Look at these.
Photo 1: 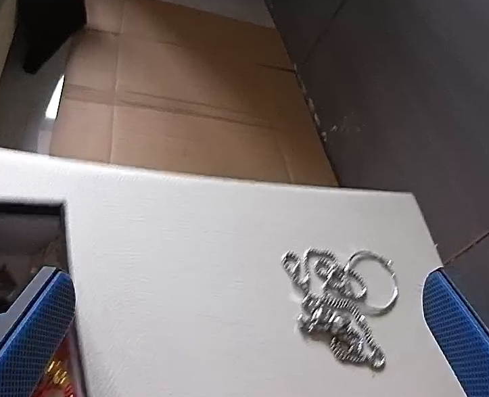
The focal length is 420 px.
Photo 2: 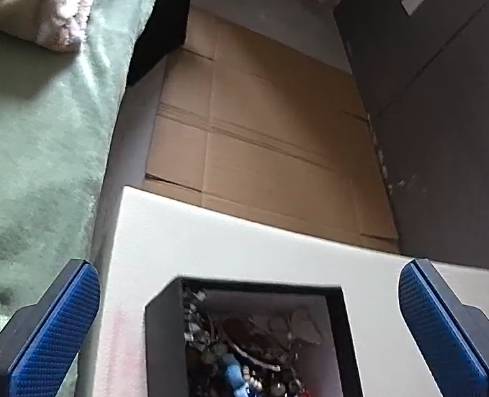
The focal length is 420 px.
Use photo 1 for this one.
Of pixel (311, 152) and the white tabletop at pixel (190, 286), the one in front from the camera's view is the white tabletop at pixel (190, 286).
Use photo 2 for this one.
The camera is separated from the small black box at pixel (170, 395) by 180 mm.
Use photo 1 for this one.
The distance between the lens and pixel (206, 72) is 1080 mm.
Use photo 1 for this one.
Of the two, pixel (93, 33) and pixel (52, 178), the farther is pixel (93, 33).
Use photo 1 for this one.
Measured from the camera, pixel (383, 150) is 890 mm away.
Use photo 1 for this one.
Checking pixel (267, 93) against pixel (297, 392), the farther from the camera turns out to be pixel (267, 93).
